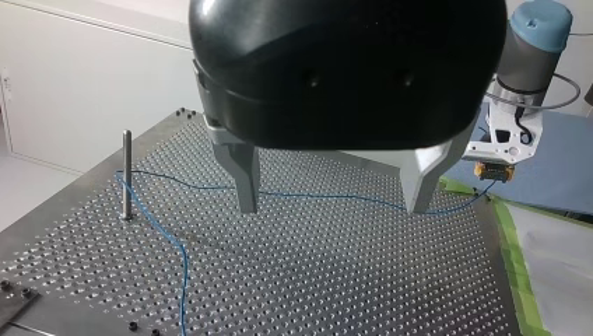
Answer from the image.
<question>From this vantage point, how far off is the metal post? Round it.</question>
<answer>Roughly 69 cm.</answer>
